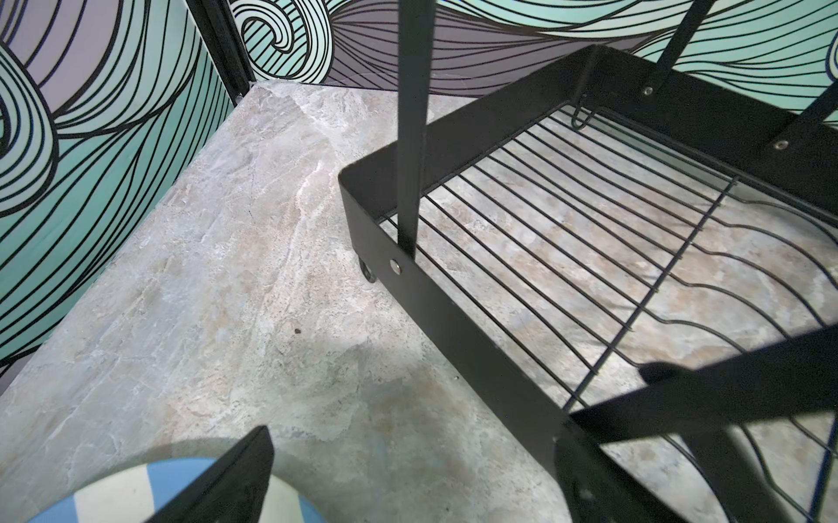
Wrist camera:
[request] Which one is less far from the gripper tips: the dish rack seen at 595,229 or the round white teal-rimmed ceramic plate seen at 123,498?
[1] the dish rack
[2] the round white teal-rimmed ceramic plate
[reply] 2
